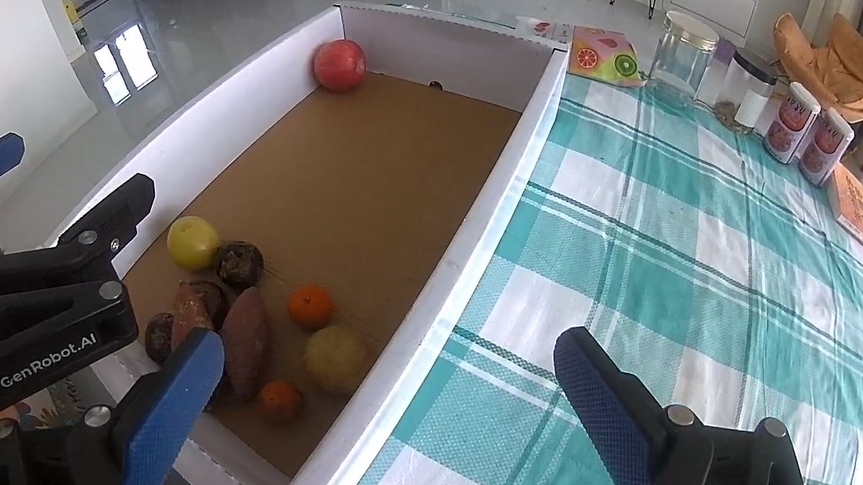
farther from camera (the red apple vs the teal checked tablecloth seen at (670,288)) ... The red apple.
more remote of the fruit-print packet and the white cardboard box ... The fruit-print packet.
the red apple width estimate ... 0.070 metres.
